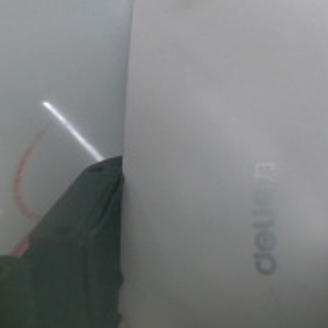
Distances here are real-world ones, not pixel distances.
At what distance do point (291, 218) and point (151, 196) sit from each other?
2.9 cm

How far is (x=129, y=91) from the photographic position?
97 mm

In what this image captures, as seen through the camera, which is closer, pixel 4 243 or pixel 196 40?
pixel 196 40

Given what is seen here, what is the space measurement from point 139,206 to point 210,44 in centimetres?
3.9

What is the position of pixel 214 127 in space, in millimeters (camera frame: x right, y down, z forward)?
(11, -8, 91)

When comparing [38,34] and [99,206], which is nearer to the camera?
[99,206]

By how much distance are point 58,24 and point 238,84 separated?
0.224 ft

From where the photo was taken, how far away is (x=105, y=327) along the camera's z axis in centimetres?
8.2

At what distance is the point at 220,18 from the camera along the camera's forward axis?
98mm

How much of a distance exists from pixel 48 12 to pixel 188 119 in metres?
0.069

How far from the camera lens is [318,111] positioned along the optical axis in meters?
0.088

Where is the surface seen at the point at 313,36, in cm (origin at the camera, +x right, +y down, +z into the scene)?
(3.3, -2.9, 9.3)

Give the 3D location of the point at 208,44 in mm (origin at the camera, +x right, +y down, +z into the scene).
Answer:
(10, -27, 96)

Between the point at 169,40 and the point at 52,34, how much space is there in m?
0.051

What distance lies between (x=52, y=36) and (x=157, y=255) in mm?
79

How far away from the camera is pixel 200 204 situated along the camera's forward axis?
88 mm

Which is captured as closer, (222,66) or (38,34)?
(222,66)

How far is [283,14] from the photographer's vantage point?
95 millimetres

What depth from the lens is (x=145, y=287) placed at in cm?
8.9

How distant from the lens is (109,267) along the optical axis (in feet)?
0.272

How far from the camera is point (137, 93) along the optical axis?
9.6cm
